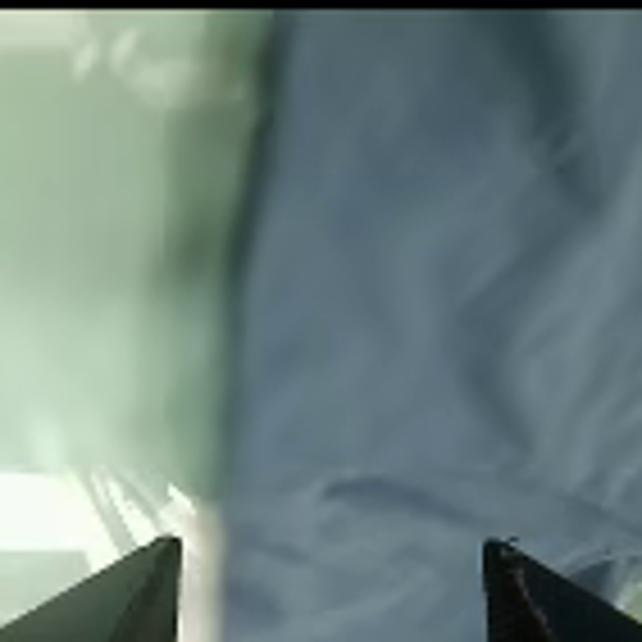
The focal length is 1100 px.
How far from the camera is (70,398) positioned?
0.211m

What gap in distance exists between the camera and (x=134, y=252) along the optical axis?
0.205m

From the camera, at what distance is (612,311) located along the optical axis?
306 millimetres

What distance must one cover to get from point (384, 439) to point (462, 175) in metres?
0.069

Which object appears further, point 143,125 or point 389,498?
point 389,498

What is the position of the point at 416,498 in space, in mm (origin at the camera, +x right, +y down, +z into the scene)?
(26, 48, 293)

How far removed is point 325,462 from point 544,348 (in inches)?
2.84

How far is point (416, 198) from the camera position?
0.242m

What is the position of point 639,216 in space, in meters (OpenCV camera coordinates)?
(0.085, -0.028, 0.294)

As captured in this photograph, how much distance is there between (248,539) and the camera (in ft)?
0.855

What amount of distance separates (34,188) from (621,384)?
20.1 centimetres

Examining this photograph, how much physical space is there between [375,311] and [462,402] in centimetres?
4.8

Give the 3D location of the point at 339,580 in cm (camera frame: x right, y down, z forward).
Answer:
(0.5, 7.0, 29.0)

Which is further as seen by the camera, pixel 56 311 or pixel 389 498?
pixel 389 498

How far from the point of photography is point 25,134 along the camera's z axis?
0.601 feet

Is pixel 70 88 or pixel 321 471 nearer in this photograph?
pixel 70 88

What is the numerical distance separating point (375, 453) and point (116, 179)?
108 millimetres

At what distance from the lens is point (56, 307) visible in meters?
0.201

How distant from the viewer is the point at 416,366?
0.266m

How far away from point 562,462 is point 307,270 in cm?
13.5

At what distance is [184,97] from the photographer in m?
0.198
